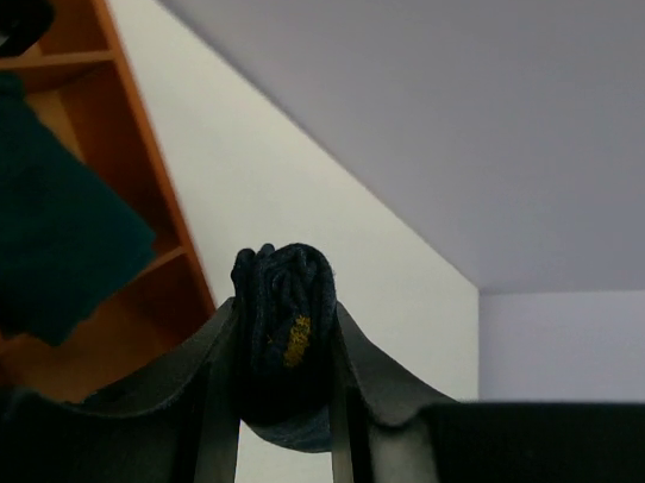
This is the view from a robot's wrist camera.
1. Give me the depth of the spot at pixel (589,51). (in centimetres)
The camera is 26.6 centimeters from the spot at pixel (589,51).
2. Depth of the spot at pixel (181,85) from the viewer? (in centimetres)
Estimated at 26.7 centimeters.
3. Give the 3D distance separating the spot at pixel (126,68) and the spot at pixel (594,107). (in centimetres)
28.8 centimeters
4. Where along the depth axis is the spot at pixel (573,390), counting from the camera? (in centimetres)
Somewhere near 73.9 centimeters.
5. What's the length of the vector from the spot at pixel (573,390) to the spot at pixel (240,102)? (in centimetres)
Close to 70.3 centimeters.
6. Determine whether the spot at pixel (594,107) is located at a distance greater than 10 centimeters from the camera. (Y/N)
Y
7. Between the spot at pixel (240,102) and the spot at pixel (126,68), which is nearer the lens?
Closer: the spot at pixel (126,68)
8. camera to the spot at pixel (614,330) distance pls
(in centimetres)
I'd say 73.4 centimeters.
